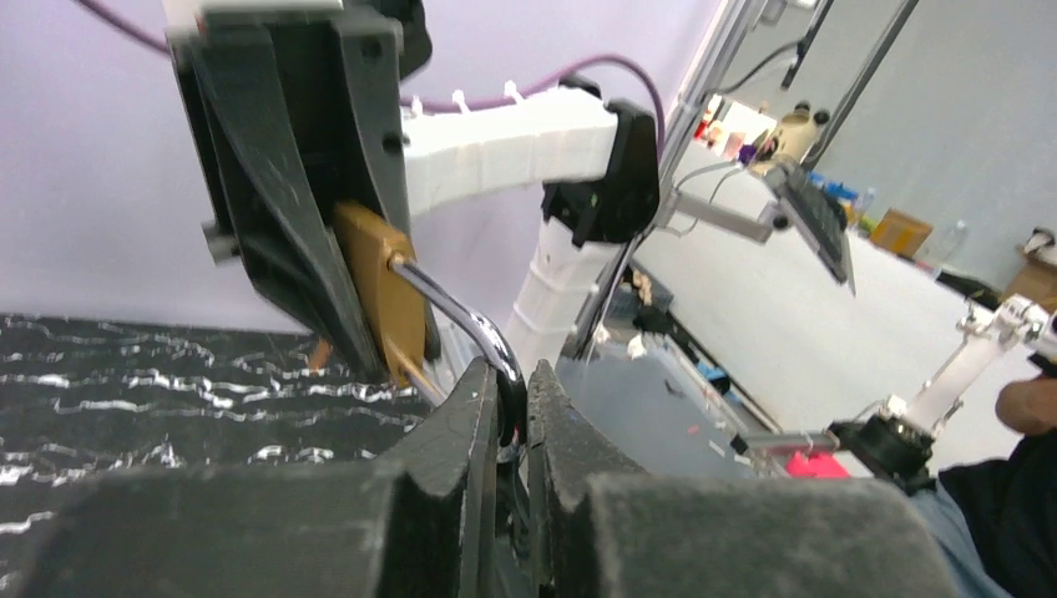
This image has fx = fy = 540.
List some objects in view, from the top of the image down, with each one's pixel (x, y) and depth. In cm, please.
- clear plastic bottle: [863, 202]; 244.0 cm
- black monitor: [813, 212]; 69.5 cm
- cardboard box: [898, 232]; 219.6 cm
- clear plastic bottle: [937, 252]; 222.0 cm

